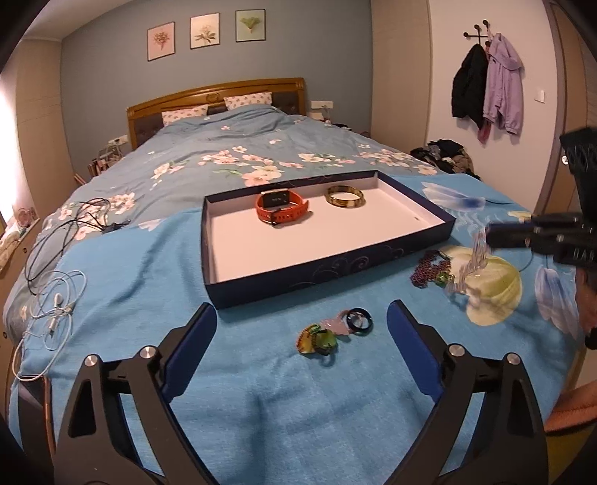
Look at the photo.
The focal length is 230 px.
[request] What's the depth to point (435, 339)? [centimeters]
[reply] 7.2 cm
[request] Could you tell me how far apart point (291, 346) and point (462, 124) really are? [centimeters]
[reply] 198.3 cm
[request] Which object, point (116, 263) or point (208, 315), has more distance to the camera?
[reply] Point (116, 263)
[request] I need the depth offset of point (333, 60) relative to point (462, 124), please. [centimeters]
[reply] 58.3 cm
[request] Which is nearer in depth, point (291, 346) or point (225, 80)?
[reply] Point (291, 346)
[request] Measure how far point (116, 263) and point (208, 315) are from each other. [centimeters]
[reply] 23.6 cm
